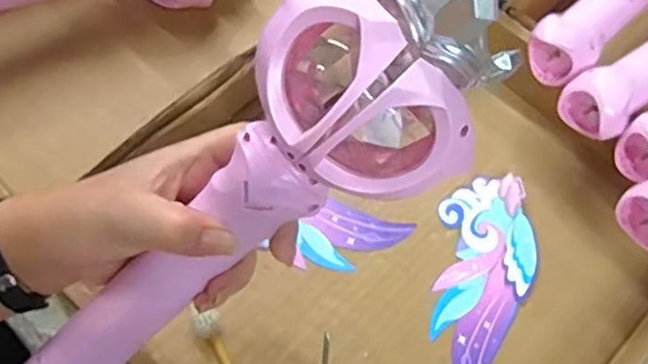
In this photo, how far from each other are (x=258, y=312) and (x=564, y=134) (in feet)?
0.93

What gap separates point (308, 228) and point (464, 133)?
0.740ft

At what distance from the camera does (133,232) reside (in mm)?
291

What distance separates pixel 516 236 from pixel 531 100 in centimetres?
12.0

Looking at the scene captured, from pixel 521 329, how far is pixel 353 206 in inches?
5.95

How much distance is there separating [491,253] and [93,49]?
0.37 meters

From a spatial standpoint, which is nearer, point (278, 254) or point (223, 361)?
point (278, 254)

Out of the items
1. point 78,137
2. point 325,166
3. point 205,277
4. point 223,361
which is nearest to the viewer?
point 325,166

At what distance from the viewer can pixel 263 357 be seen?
448mm

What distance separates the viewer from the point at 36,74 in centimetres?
54.1

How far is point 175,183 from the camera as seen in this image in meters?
0.32

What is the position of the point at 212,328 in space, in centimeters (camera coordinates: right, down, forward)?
(-7.6, 10.0, 44.3)

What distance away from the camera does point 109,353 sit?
0.34 m

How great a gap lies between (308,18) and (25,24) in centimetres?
38.8

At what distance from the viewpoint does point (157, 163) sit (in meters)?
0.31

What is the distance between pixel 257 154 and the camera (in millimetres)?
286

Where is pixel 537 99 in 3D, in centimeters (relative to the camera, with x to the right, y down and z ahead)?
(17.5, -6.7, 52.8)

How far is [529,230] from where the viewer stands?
48.1 centimetres

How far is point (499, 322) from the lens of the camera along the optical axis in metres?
0.46

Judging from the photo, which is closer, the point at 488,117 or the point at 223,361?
the point at 223,361

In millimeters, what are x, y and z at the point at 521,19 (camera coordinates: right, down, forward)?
(157, -128, 511)

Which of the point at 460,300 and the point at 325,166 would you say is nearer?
the point at 325,166

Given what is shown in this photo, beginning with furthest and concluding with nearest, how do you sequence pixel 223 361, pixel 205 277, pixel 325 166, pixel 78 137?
pixel 78 137
pixel 223 361
pixel 205 277
pixel 325 166
